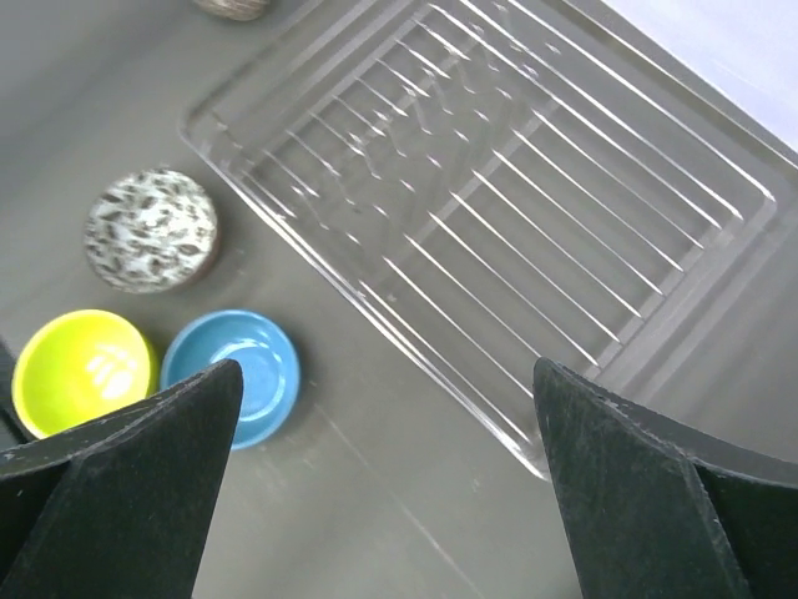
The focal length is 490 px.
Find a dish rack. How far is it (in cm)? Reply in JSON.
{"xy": [505, 184], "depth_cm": 48.3}
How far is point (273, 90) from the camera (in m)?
0.519
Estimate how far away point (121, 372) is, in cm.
42.7
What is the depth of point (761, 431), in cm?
42.7
